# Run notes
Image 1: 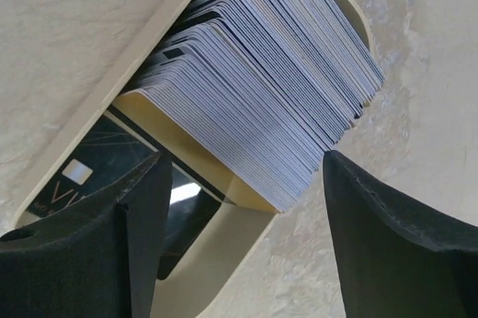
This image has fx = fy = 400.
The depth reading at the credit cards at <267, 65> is 160 millimeters.
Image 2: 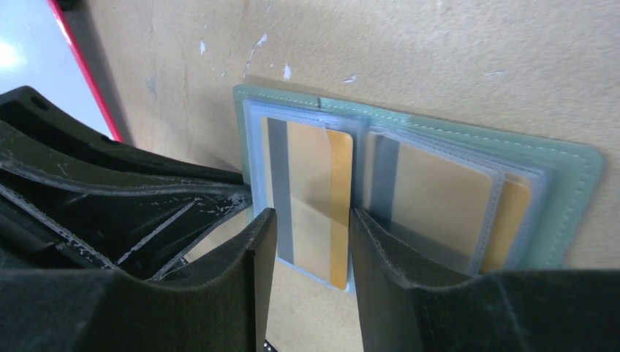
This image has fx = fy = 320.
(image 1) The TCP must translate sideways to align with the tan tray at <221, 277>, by 13 millimeters left.
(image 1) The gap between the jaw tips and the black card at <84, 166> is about 85 millimeters.
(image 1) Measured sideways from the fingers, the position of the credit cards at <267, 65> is 8 millimeters right.
